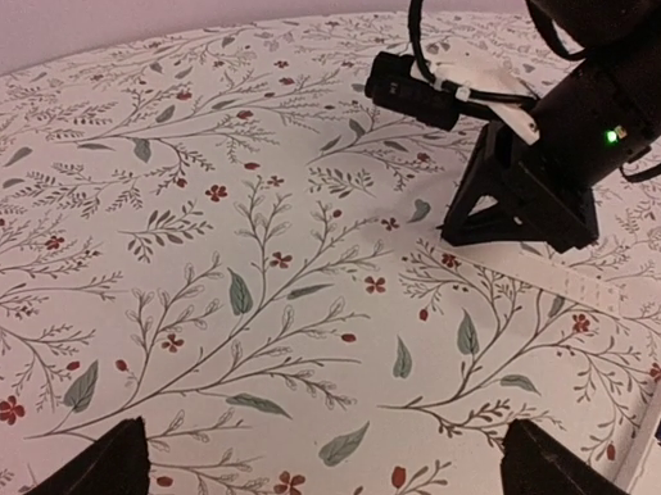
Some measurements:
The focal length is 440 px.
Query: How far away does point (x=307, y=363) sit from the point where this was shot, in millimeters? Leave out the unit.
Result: 237
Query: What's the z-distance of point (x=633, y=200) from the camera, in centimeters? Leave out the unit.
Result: 35.5
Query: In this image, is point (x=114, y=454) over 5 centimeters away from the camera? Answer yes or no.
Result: yes
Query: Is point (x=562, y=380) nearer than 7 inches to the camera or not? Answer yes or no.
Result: no
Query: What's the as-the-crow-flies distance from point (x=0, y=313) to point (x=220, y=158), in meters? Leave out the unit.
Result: 0.206
